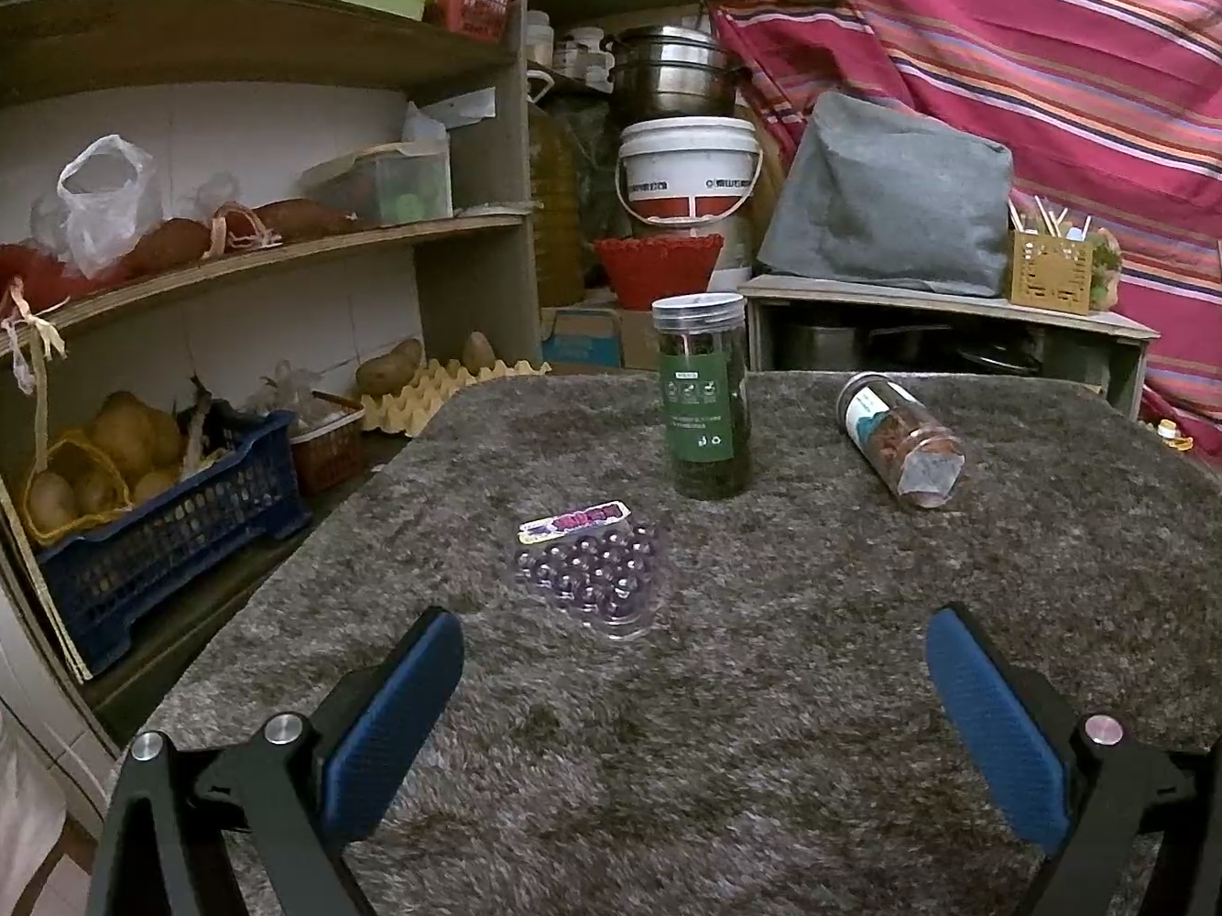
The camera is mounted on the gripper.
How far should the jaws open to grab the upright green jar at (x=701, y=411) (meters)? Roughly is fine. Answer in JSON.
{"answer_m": 0.05}

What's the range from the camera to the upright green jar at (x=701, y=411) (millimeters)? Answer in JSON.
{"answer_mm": 354}

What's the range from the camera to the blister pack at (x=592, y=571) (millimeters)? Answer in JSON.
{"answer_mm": 288}

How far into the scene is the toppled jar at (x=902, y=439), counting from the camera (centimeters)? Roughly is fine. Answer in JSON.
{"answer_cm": 35}

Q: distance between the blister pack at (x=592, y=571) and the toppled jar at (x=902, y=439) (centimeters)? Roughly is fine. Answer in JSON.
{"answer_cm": 21}

